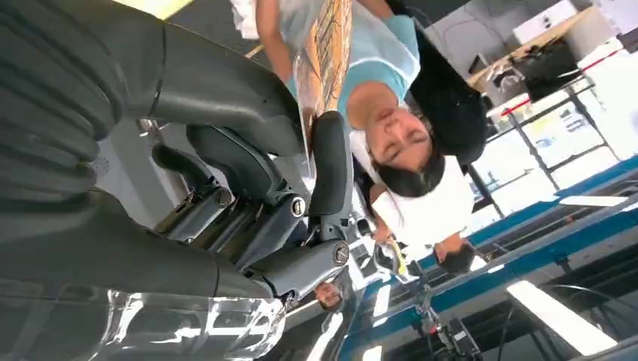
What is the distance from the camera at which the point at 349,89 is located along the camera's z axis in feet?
2.92

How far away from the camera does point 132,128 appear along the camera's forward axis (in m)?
1.52

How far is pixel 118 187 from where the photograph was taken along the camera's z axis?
1.36m

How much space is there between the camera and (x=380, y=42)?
893 mm

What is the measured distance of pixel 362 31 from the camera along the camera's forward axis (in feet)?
2.90

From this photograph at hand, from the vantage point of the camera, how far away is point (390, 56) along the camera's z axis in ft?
2.95

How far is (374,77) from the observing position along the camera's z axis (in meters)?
0.89

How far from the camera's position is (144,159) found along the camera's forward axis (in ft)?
4.89

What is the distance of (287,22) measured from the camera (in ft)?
3.03
